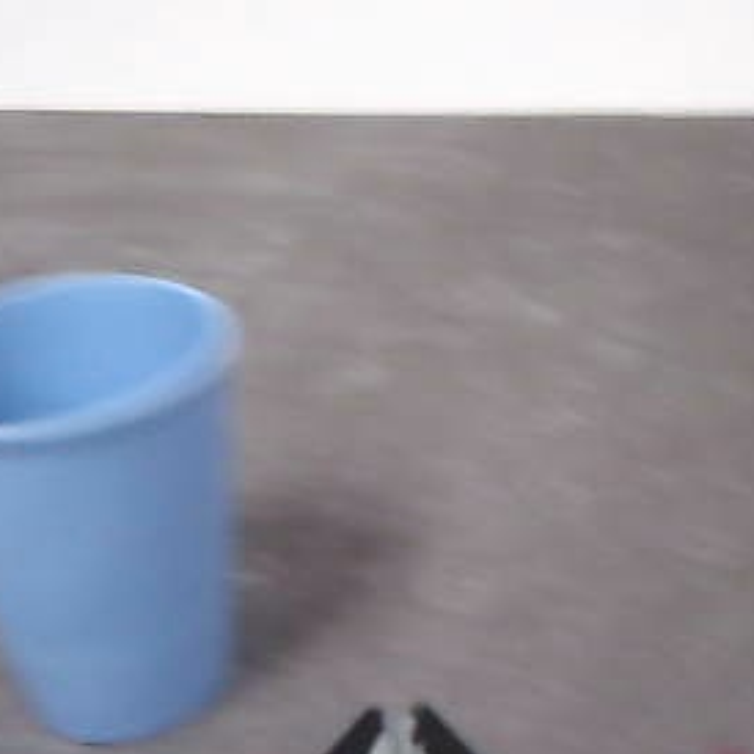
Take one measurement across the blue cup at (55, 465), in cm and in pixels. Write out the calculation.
True size ~ 12.0 cm
Endpoints: (55, 276), (55, 727)
Apparent size = 727 - 276 = 451 px
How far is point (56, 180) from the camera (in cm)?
72.0
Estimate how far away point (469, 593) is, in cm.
37.7
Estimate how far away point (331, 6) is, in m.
0.74
